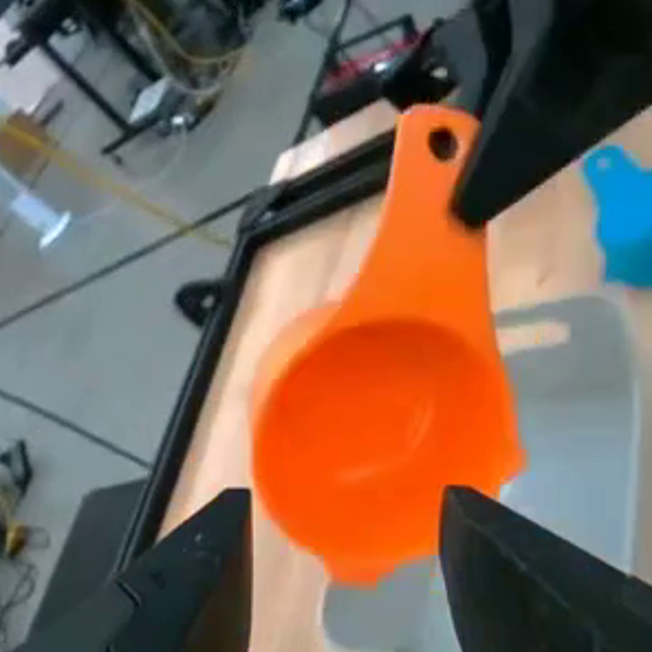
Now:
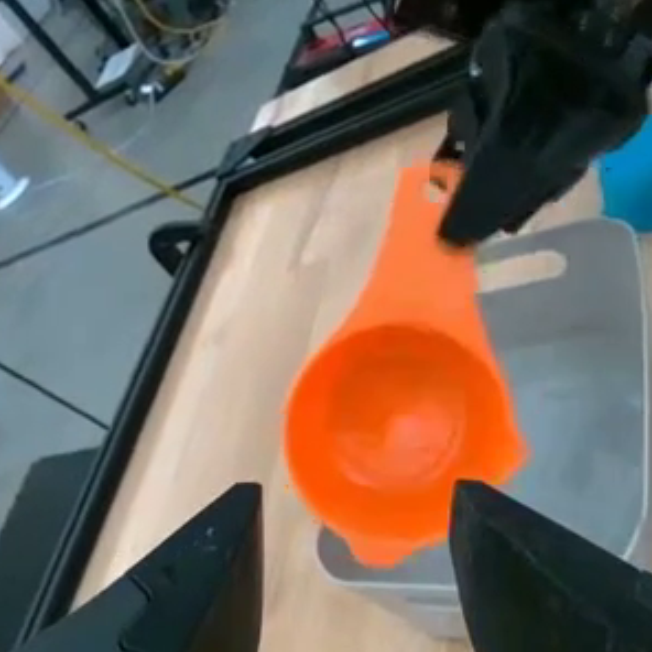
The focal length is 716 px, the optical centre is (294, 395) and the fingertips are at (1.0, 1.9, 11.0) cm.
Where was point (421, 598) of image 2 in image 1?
out of view
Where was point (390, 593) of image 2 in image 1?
out of view
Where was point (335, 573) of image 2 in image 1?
[346, 644]
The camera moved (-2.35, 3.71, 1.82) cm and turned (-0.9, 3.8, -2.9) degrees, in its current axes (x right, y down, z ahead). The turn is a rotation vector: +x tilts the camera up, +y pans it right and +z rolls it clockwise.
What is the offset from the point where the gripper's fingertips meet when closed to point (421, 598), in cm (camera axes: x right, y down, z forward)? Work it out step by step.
Same point in image 1: out of view, so can't triangulate
Depth by eye ≈ 30.0 cm
Right of the camera = (x - centre x) * depth / focal length = (421 - 294) * 30.0 / 716 = 5.3 cm
Down from the camera = (y - centre y) * depth / focal length = (598 - 395) * 30.0 / 716 = 8.5 cm
From the fingertips = (right, down, depth) - fingertips = (5.3, 8.5, 30.0) - (1.0, 1.9, 11.0) = (4.3, 6.6, 19.0) cm
Between the fingers? no
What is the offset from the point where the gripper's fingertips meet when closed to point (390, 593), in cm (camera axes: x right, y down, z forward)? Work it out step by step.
Same point in image 1: out of view, so can't triangulate
Depth by eye ≈ 30.2 cm
Right of the camera = (x - centre x) * depth / focal length = (390 - 294) * 30.2 / 716 = 4.0 cm
Down from the camera = (y - centre y) * depth / focal length = (593 - 395) * 30.2 / 716 = 8.4 cm
From the fingertips = (right, down, depth) - fingertips = (4.0, 8.4, 30.2) - (1.0, 1.9, 11.0) = (3.0, 6.5, 19.2) cm
Between the fingers? no
